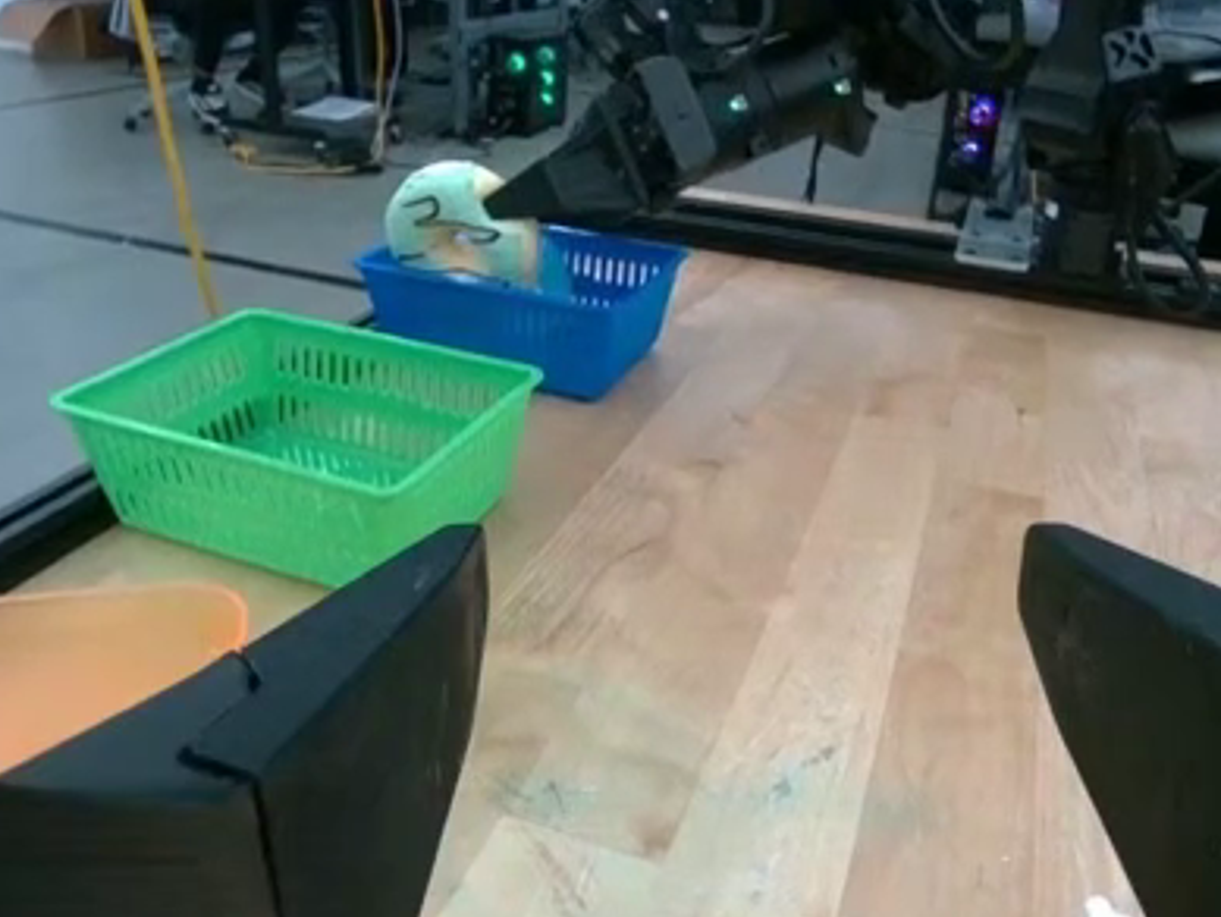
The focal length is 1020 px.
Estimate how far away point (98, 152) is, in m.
3.973
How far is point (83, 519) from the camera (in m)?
0.390
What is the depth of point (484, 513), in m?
0.421
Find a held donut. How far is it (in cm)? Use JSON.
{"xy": [444, 215], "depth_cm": 52.3}
